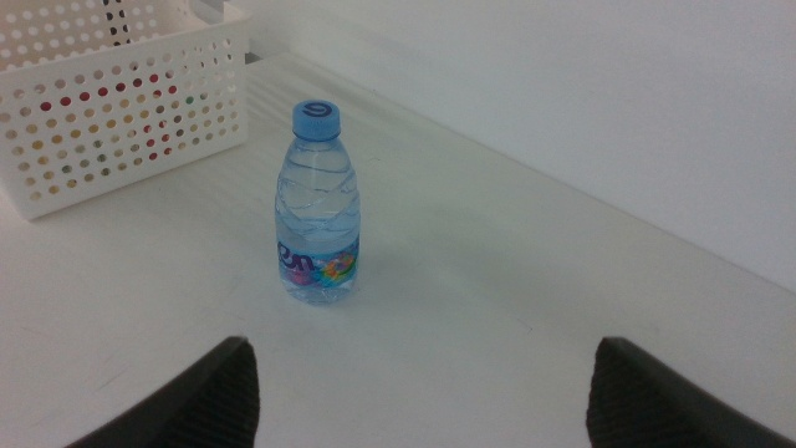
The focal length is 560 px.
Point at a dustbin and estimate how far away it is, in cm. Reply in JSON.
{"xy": [118, 106], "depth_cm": 50.3}
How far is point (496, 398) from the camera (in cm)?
40.2
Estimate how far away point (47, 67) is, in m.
0.437
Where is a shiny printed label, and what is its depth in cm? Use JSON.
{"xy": [319, 264], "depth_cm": 42.3}
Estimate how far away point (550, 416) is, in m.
0.394
